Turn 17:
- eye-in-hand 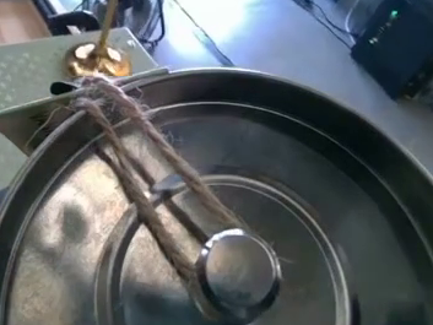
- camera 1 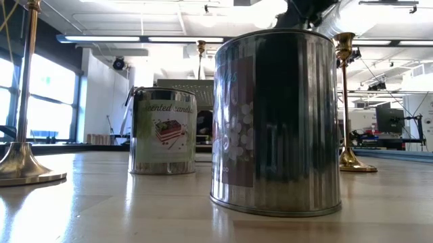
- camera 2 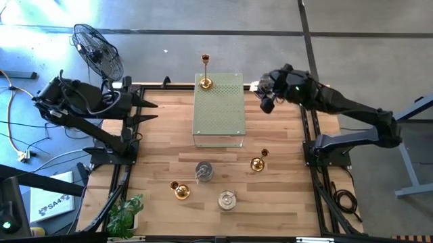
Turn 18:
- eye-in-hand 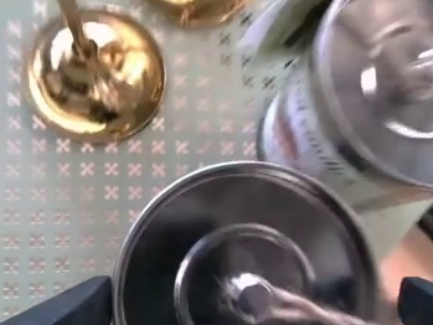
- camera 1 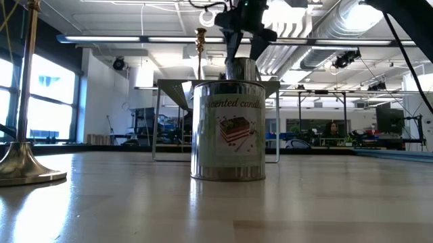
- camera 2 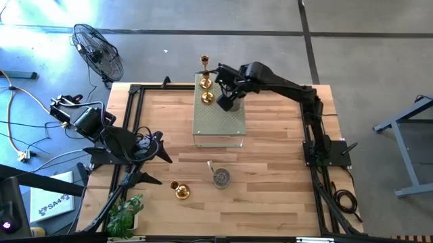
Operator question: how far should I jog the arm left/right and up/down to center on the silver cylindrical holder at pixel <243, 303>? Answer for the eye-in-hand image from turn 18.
That's 0.006 m left and 0.000 m down.

